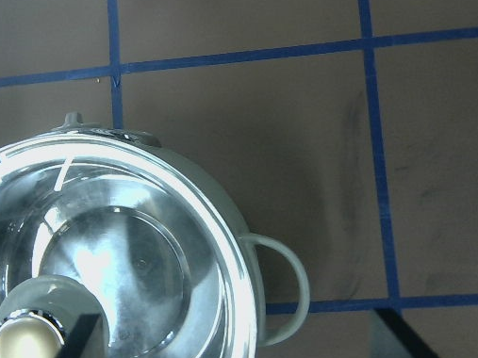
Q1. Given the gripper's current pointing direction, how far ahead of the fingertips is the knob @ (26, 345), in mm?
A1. Around 59 mm

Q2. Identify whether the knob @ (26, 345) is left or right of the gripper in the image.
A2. Left

